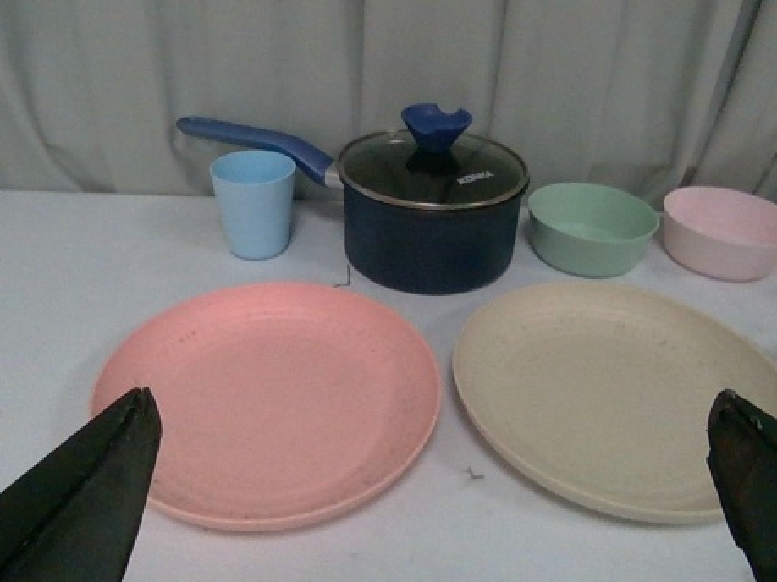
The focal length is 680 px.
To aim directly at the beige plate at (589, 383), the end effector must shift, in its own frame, down.
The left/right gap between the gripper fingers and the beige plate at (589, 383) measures 0.157 m to the right.
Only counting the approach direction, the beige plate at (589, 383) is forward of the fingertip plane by 0.292 m.
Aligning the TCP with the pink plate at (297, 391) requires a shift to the left.
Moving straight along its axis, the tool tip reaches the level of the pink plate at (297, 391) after 0.281 m.
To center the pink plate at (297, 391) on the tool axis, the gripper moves 0.051 m to the left and 0.248 m down.
